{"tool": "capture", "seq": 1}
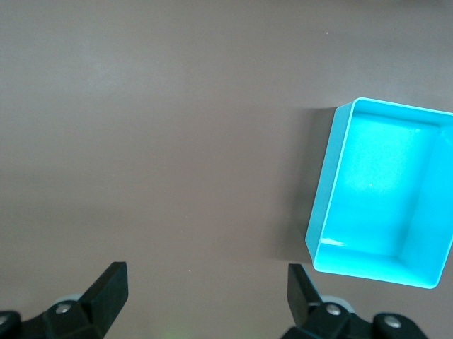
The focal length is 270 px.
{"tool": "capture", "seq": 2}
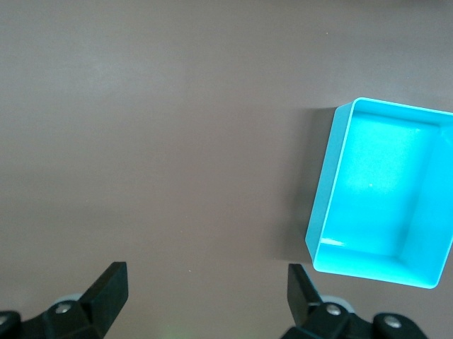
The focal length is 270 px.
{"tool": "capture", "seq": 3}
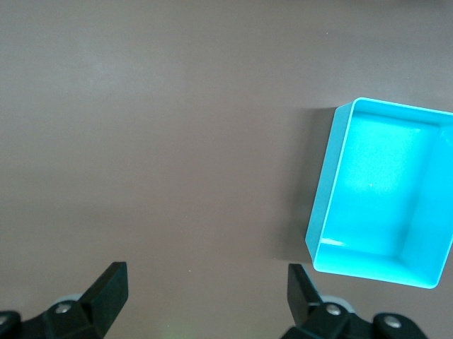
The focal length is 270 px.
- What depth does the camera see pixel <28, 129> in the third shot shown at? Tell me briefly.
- Roughly 563 mm from the viewpoint.
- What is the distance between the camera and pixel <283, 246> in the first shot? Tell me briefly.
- Estimated at 606 mm.
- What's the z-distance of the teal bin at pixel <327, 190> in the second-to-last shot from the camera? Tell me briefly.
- 498 mm, roughly.
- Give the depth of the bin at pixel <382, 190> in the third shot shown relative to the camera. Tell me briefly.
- 577 mm.
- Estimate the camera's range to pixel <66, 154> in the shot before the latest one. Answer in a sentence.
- The depth is 572 mm.
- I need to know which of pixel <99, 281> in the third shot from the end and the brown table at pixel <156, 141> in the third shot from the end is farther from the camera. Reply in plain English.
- the brown table at pixel <156, 141> in the third shot from the end
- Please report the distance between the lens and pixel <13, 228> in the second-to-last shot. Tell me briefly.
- Approximately 603 mm.
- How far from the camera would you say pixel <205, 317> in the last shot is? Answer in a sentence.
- That's 641 mm.
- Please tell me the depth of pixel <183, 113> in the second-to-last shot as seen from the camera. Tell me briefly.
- Depth: 556 mm.
